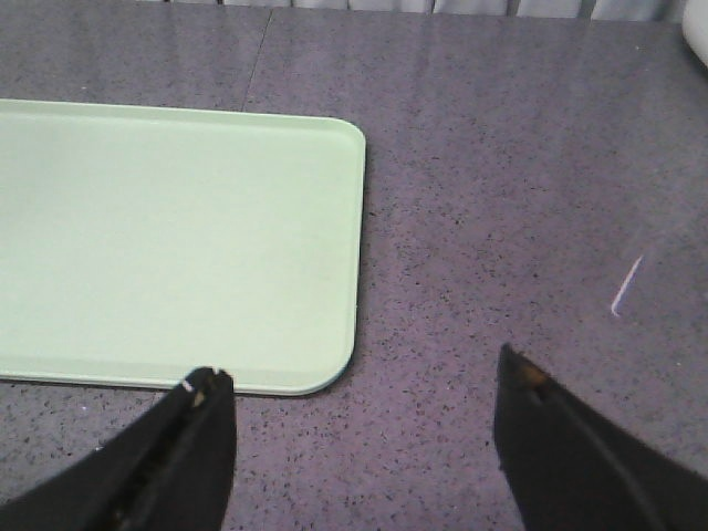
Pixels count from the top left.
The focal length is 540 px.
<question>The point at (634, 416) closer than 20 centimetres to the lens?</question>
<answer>No.</answer>
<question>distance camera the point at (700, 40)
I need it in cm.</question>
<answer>About 54.5 centimetres from the camera.</answer>
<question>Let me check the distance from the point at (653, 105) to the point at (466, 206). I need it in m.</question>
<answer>About 0.248 metres.</answer>
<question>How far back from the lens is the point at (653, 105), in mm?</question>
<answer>Close to 526 millimetres.</answer>
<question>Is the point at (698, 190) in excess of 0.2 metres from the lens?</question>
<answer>Yes.</answer>
